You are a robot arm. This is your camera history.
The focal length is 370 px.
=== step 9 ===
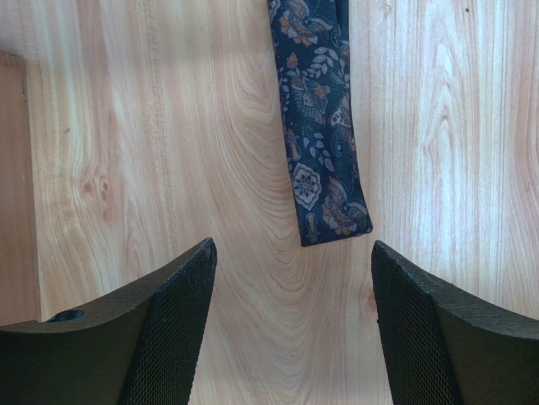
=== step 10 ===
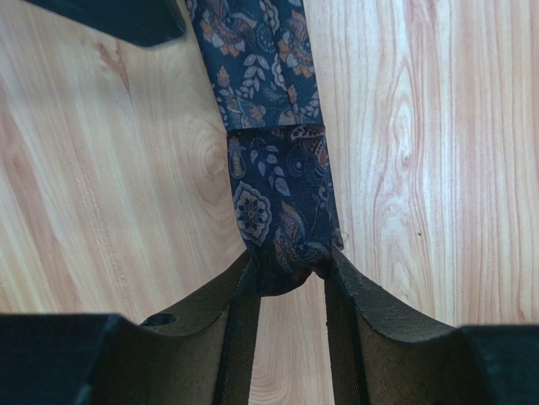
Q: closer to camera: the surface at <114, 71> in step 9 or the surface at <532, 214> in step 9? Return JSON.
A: {"result": "surface at <532, 214> in step 9"}
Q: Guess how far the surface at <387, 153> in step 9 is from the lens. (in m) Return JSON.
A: {"result_m": 0.185}
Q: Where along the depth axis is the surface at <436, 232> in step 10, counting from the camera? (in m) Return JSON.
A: {"result_m": 0.180}
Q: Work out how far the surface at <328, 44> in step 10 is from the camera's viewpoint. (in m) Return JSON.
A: {"result_m": 0.161}
